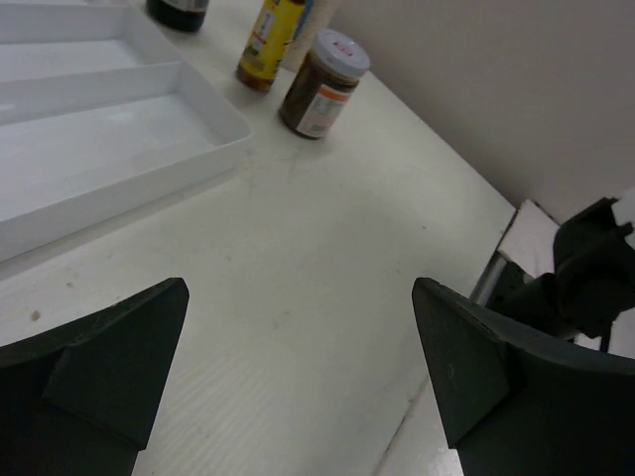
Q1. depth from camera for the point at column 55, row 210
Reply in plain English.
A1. The point at column 55, row 210 is at a depth of 0.215 meters.

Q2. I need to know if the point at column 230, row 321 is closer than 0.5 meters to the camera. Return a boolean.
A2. true

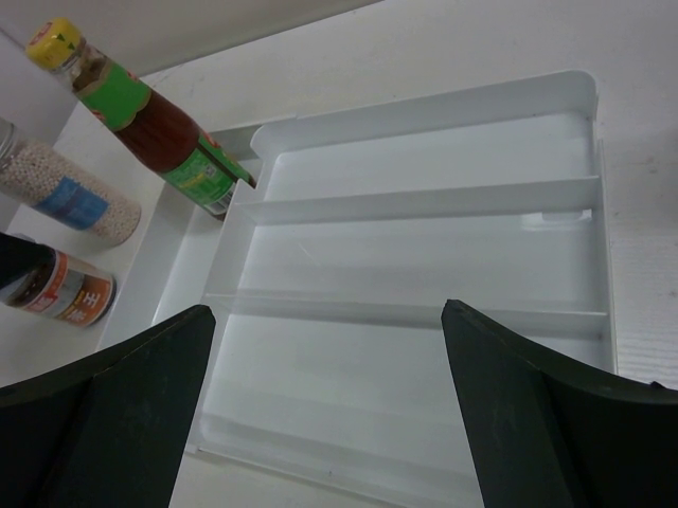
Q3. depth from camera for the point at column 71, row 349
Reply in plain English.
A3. The point at column 71, row 349 is at a depth of 0.413 meters.

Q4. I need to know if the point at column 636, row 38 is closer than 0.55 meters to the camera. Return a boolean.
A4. true

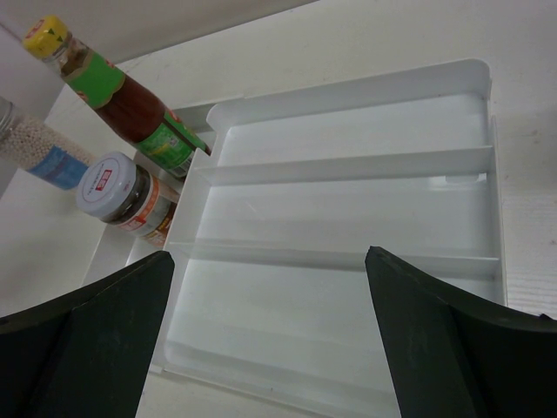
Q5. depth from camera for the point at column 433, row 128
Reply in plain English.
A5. The point at column 433, row 128 is at a depth of 0.288 meters.

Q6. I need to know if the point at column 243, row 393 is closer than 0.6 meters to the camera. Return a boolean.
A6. true

